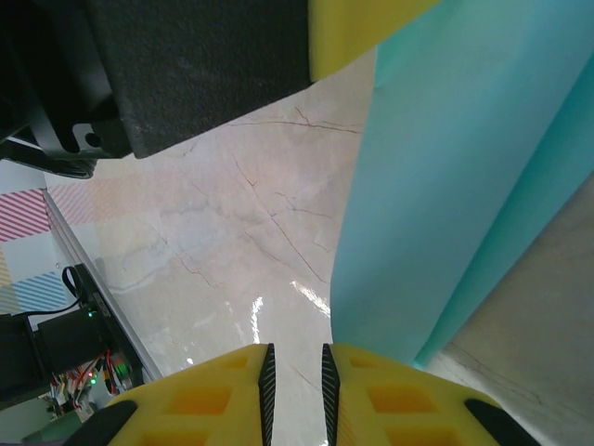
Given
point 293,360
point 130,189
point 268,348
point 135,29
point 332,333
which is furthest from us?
point 130,189

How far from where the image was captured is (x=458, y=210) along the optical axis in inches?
3.31

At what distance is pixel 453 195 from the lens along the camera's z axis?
3.32 inches

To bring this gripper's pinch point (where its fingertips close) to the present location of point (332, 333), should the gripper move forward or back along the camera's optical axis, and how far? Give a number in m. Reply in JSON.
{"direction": "forward", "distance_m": 0.031}

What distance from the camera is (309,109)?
0.109 m

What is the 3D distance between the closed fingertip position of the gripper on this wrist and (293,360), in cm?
6.1

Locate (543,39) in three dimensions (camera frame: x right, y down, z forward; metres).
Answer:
(0.045, -0.033, 0.065)

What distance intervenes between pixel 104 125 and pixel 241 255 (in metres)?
0.099

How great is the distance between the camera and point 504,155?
7.4 centimetres

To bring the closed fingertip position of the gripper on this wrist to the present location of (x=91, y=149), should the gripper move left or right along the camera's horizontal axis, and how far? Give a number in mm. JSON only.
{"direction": "left", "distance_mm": 41}

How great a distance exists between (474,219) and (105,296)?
1.421 feet

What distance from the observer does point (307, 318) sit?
13.6 centimetres

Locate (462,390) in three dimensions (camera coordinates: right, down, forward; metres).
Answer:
(0.030, 0.030, 0.065)

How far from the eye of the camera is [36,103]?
0.213ft

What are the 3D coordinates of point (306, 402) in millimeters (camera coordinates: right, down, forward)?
(6, 74, 150)

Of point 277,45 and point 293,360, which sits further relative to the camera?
point 293,360

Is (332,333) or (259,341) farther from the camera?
(259,341)

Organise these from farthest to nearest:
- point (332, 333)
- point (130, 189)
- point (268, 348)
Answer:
point (130, 189) → point (332, 333) → point (268, 348)

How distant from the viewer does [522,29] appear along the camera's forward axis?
0.066m

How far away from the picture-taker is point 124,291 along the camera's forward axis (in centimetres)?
34.1

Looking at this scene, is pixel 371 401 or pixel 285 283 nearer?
pixel 371 401

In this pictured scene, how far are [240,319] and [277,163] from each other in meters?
0.086

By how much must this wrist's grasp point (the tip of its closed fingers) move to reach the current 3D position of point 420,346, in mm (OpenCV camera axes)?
(34, -1, 8)

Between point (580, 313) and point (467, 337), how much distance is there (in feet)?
0.083

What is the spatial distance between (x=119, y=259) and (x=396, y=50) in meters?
0.310

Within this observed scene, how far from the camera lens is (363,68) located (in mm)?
91

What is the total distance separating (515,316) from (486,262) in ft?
0.042
